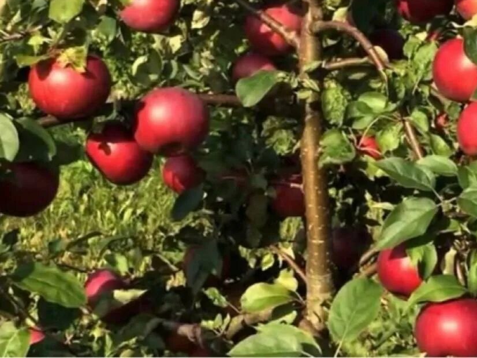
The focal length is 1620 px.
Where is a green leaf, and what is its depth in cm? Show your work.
Pixel: (51, 284)
Edge pixels: (16, 269), (86, 299)
Apparent span = √((86 − 16)² + (299 − 269)²) = 76 px
Real span ≈ 7.0 cm
Distance from the camera = focal length × real span / apparent span = 1620 × 7.0 / 76 = 149.2 cm
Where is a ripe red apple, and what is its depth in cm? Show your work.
Pixel: (70, 88)
Edge pixels: (29, 88), (110, 88)
Apparent span = 110 − 29 = 81 px
Real span ≈ 8.0 cm
Distance from the camera = focal length × real span / apparent span = 1620 × 8.0 / 81 = 160.0 cm
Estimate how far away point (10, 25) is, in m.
1.601
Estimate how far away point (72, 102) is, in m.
1.610
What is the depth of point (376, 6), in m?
1.998
